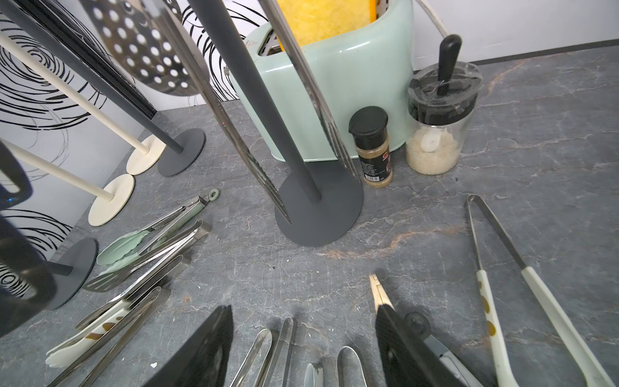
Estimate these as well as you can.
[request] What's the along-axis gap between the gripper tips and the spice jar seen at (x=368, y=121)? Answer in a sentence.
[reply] Measured along the approach axis, the fingertips are short of the spice jar seen at (x=368, y=121) by 7 inches.
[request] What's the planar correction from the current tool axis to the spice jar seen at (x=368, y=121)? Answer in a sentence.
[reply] The sideways and vertical offset from the gripper's axis to the spice jar seen at (x=368, y=121) is 3 inches right and 2 inches up.
